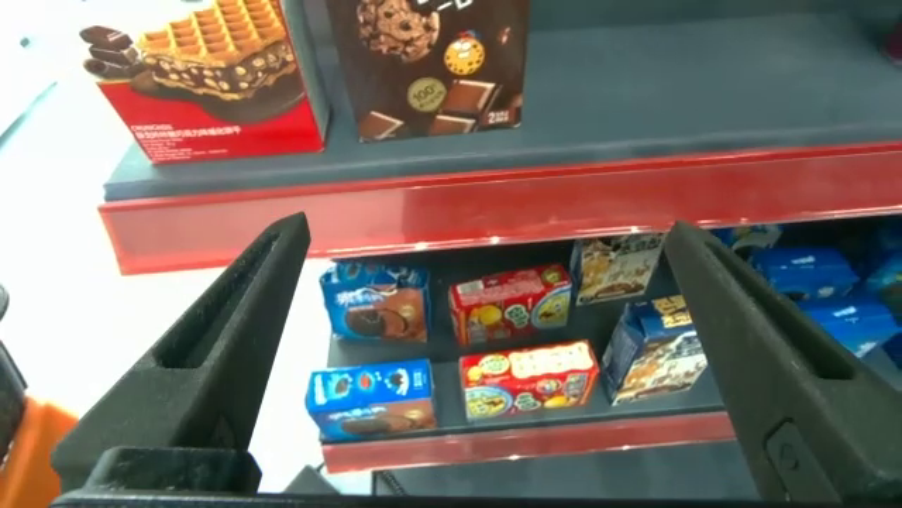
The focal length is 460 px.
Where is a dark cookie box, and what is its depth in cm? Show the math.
Pixel: (429, 64)
Edge pixels: (343, 71), (523, 71)
Apparent size = 523 − 343 = 180 px
Real size ≈ 8.6 cm
Distance = focal length × real size ÷ apparent size = 460 × 8.6 ÷ 180 = 22.0 cm
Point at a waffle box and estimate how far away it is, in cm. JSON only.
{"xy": [205, 71], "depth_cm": 20.6}
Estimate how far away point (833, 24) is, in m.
0.305
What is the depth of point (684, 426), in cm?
52.9
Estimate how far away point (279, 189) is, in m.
0.232
